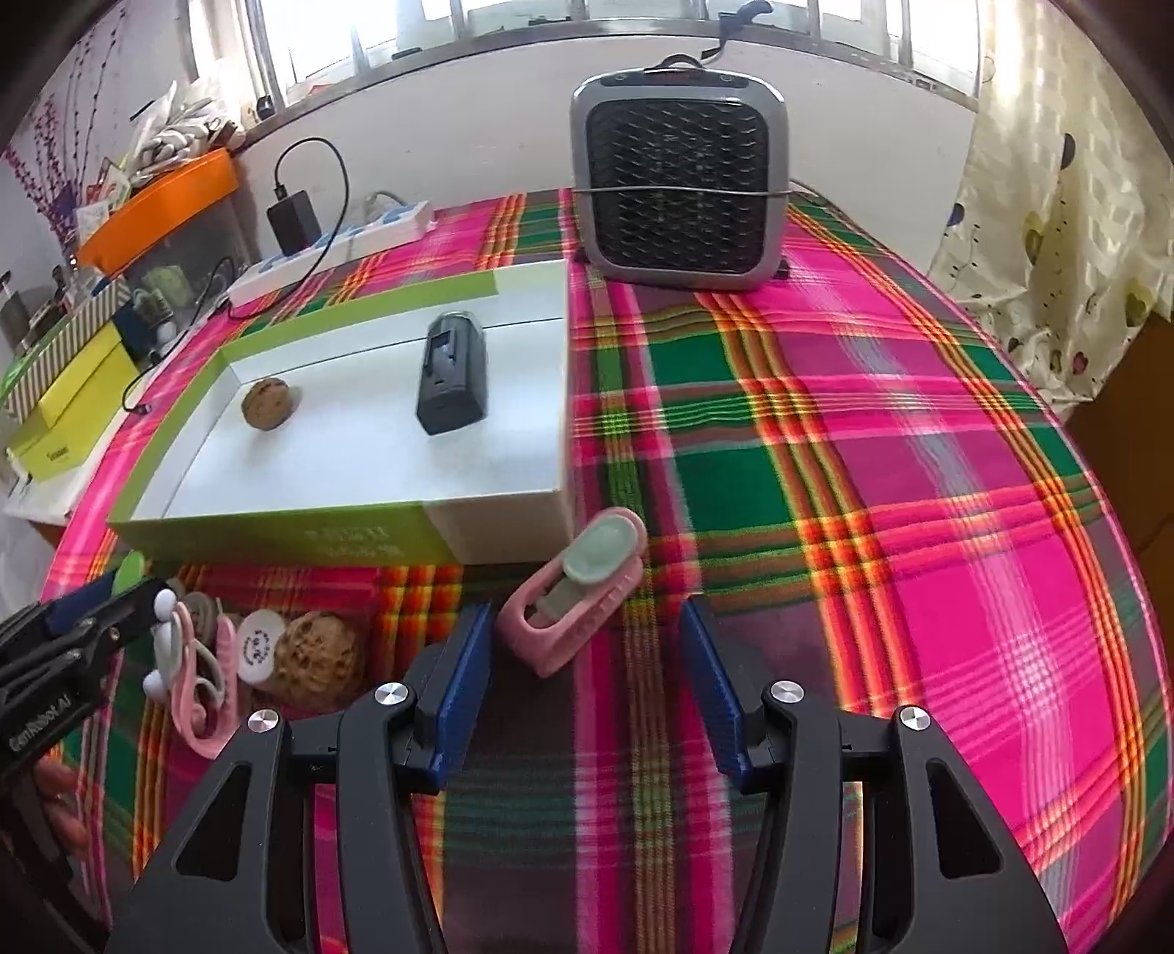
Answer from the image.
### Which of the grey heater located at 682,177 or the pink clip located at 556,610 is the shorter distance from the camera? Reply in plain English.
The pink clip is in front.

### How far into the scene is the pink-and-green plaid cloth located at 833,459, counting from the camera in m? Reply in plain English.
Estimated at 0.155 m.

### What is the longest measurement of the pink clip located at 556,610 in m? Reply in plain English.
It comes to about 0.047 m.

